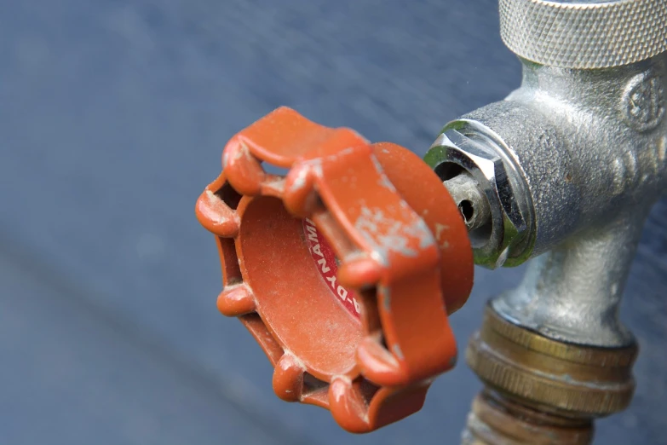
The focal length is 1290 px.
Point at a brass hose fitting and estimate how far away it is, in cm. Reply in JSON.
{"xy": [542, 385], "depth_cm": 26.0}
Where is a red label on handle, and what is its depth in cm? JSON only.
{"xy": [329, 267], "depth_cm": 23.5}
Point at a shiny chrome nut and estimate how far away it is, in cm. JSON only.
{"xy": [492, 186], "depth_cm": 23.1}
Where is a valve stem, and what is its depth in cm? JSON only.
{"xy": [469, 200], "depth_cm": 23.2}
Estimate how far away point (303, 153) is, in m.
0.200
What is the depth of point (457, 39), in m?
0.311
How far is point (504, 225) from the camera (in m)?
0.234
